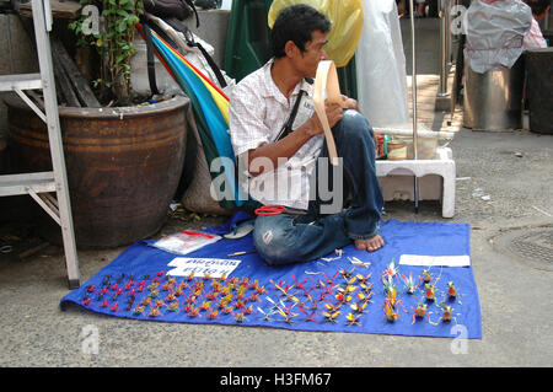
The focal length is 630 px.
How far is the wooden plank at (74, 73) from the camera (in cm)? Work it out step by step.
Endpoints: (52, 37), (93, 107)
True size ≈ 40.1 cm
Size in the image = sqrt((93 - 52)^2 + (107 - 37)^2) = 81 px
Depth = focal length * true size / size in the image = 630 * 40.1 / 81 = 311.9 cm
